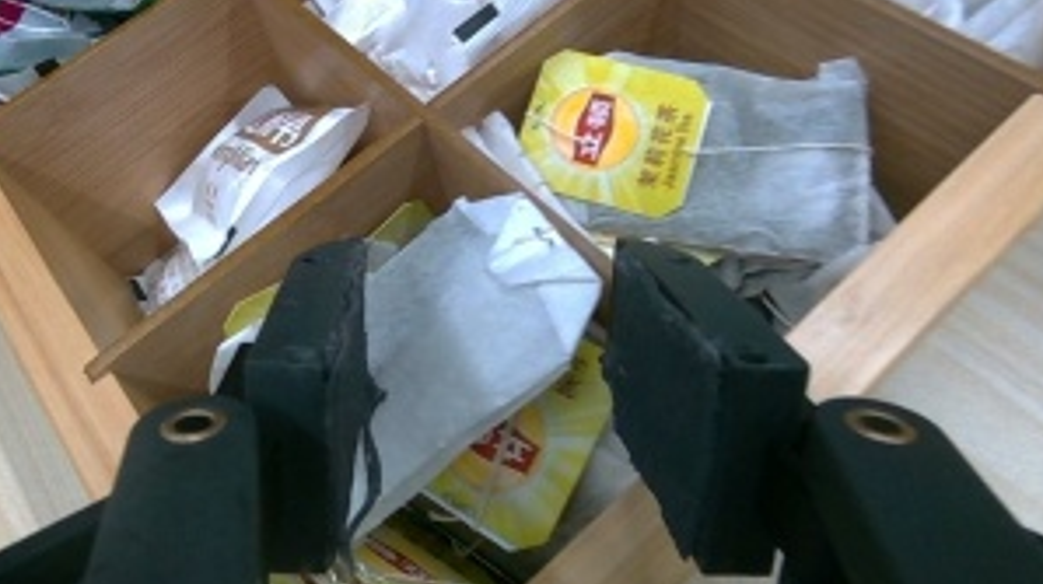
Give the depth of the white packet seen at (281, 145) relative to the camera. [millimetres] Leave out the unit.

159

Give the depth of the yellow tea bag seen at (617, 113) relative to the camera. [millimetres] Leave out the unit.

141

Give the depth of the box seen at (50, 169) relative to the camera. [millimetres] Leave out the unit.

171

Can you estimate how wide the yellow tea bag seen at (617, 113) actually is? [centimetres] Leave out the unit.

3.1

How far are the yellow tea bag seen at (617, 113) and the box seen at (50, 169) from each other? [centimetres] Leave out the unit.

12.4

